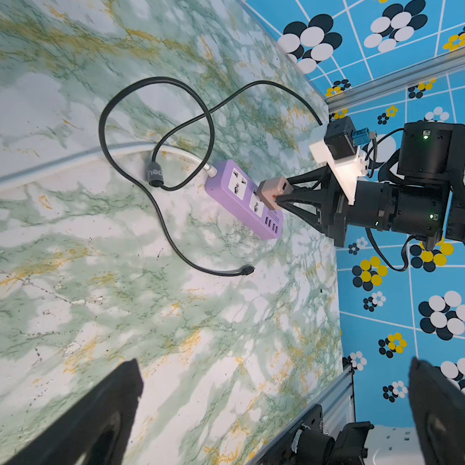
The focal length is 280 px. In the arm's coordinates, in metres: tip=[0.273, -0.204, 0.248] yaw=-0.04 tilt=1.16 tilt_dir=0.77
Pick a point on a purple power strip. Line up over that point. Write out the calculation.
Purple power strip: at (232, 188)
Going straight down, the gripper lands at: (15, 333)
Offset right in the image: about 0.197 m
Offset up in the image: about 0.163 m
Image right, in the arm's axes = (cos(yaw), sin(yaw)) = (cos(-0.04), sin(-0.04)) = (0.999, -0.040)
Image up, in the arm's axes = (-sin(yaw), cos(yaw)) = (0.040, 0.999)
Move = offset right * image right + offset up * image up = 0.197 * (0.999, -0.040) + 0.163 * (0.040, 0.999) = (0.203, 0.155) m
New position = tip + move = (0.273, -0.204) + (0.203, 0.155) = (0.476, -0.049) m
Distance to move = sqrt(0.203^2 + 0.155^2) = 0.255 m
Lined up already (within 0.02 m)? 0.255 >= 0.02, so no
